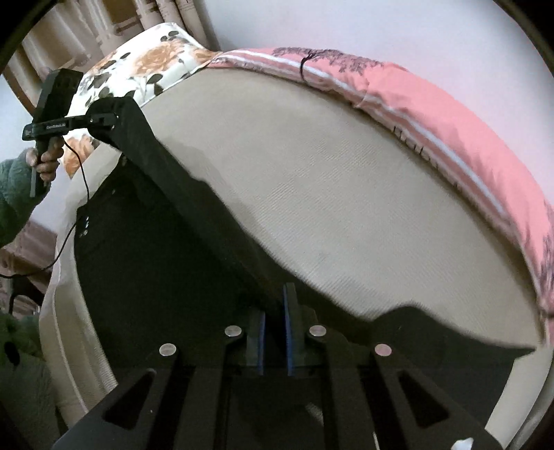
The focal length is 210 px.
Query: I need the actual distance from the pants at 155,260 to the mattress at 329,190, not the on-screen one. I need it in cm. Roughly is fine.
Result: Close to 20 cm.
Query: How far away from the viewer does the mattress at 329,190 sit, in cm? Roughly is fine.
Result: I'd say 24 cm.
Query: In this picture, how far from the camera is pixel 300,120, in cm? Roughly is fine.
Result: The camera is 29 cm from pixel 300,120.
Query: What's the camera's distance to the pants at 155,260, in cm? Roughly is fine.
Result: The camera is 19 cm from the pants at 155,260.
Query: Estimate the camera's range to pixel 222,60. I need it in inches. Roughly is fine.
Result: Looks like 17 in.
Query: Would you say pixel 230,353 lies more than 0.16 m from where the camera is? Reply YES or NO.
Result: NO
